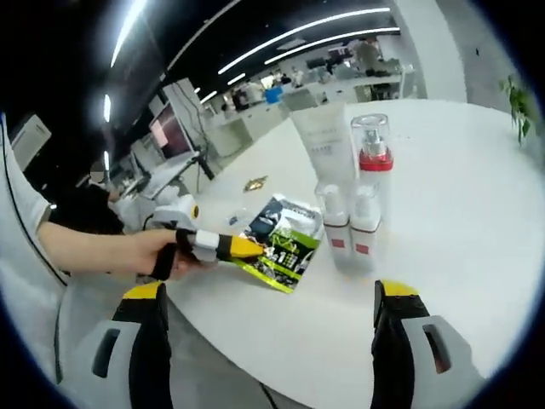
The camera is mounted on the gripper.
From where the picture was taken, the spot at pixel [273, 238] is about 0.289m away.
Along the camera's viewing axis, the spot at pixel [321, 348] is 0.147m out.
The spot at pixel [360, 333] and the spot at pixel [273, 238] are 0.195m apart.
